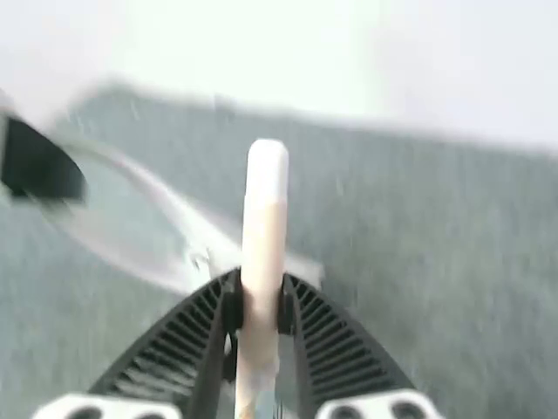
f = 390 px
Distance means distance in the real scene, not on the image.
point-to-point distance pixel (505, 77)–pixel (88, 290) = 45 centimetres
Distance (pixel (357, 127), pixel (269, 252)) = 41 centimetres
distance pixel (276, 258) to pixel (510, 361) = 24 centimetres
pixel (276, 258) depth (from camera) = 12 centimetres
range to pixel (357, 127) = 51 centimetres
camera range to pixel (367, 34) = 40 centimetres
range offset pixel (505, 77) behind pixel (510, 361) = 9 centimetres
